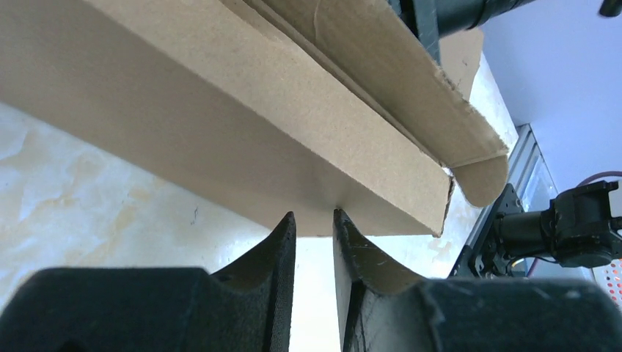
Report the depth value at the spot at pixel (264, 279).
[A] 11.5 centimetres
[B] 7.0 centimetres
B
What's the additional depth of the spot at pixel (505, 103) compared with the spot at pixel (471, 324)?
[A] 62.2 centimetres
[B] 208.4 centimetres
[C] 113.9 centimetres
A
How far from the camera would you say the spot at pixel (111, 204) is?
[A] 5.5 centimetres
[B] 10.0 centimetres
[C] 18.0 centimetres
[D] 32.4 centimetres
C
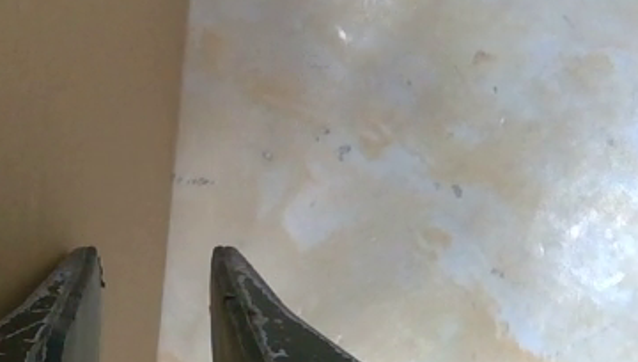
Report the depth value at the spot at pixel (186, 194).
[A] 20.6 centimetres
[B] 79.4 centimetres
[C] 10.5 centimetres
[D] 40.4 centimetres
A
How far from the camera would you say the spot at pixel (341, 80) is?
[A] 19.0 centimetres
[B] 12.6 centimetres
A
